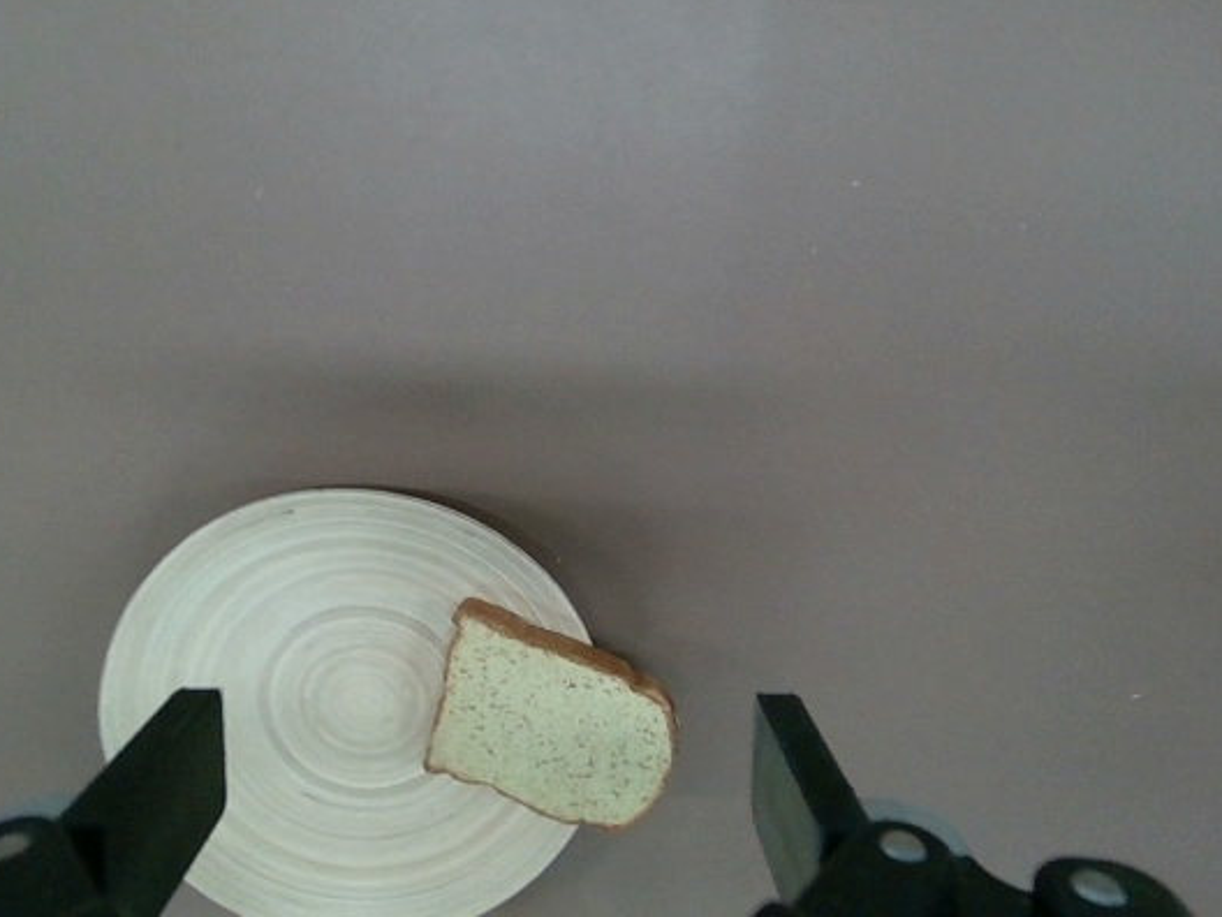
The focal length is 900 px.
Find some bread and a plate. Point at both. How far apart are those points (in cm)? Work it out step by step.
Bread: pixel (549, 721), depth ≈ 51.7 cm
Plate: pixel (306, 605), depth ≈ 54.2 cm
Difference across the image ≈ 15.9 cm
Depth difference = 54.2 - 51.7 = 2.5 cm
Total distance = √(difference across the image² + depth difference²) = √(15.9² + 2.5²) = 16.1 cm
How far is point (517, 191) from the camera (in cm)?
50.8
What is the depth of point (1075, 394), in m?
0.534
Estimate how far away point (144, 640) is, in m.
0.523
